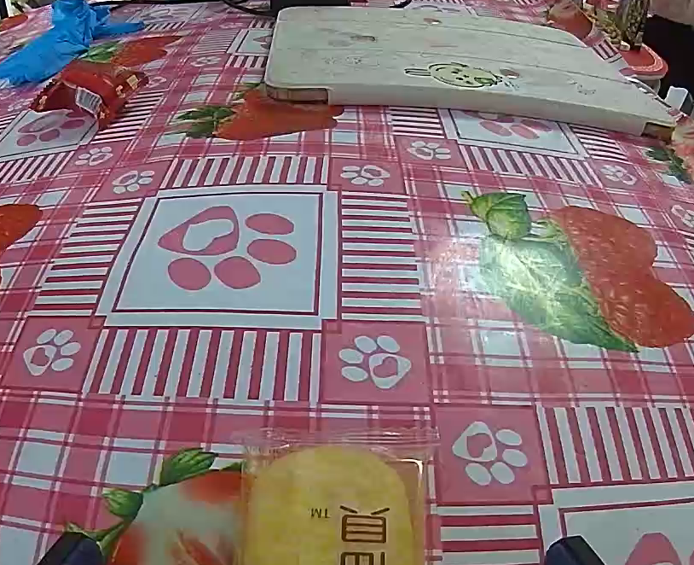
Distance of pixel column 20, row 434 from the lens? Roughly 12.1 cm
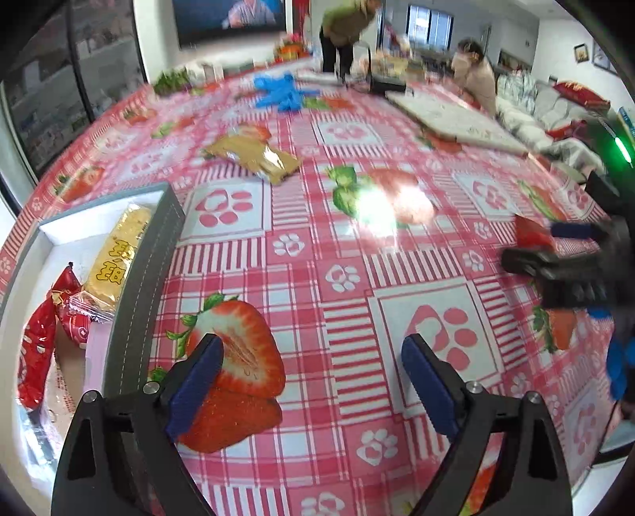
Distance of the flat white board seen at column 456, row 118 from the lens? Roughly 30.2 cm
